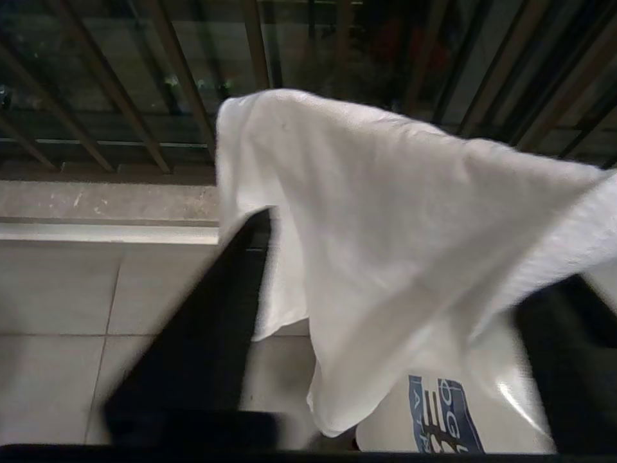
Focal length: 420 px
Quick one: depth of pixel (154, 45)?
About 0.712 m.
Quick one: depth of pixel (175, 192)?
About 1.069 m.
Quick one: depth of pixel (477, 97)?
About 0.759 m.
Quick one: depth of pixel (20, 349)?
About 1.245 m.
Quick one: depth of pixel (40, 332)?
About 1.263 m.
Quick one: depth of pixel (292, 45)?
About 0.697 m.
